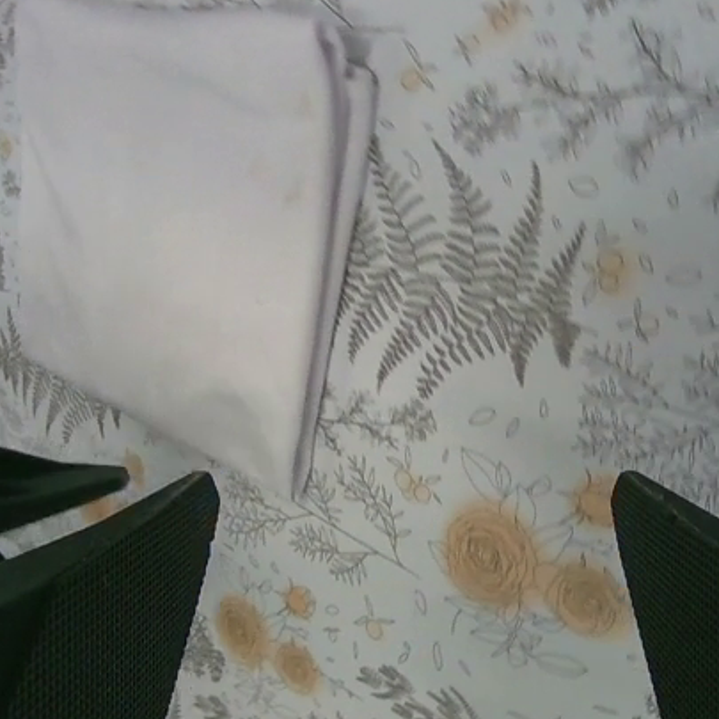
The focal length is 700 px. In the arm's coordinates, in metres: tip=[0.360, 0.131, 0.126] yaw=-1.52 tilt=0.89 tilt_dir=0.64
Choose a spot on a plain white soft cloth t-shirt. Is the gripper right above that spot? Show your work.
Plain white soft cloth t-shirt: pixel (196, 144)
Spot straight below the gripper: (605, 406)
Offset right in the picture ≈ -0.186 m
Offset up in the picture ≈ 0.104 m
Picture right, in the arm's axes = (cos(yaw), sin(yaw)) = (cos(-1.52), sin(-1.52)) = (0.051, -0.999)
Picture up, in the arm's axes = (-sin(yaw), cos(yaw)) = (0.999, 0.051)
Move = offset right × picture right + offset up × picture up = -0.186 × (0.051, -0.999) + 0.104 × (0.999, 0.051) = (0.094, 0.191) m
Target = tip + move = (0.360, 0.131) + (0.094, 0.191) = (0.454, 0.322) m
Distance to move = √(0.094² + 0.191²) = 0.213 m
Lined up (within 0.02 m)? 0.213 ≥ 0.02, so no
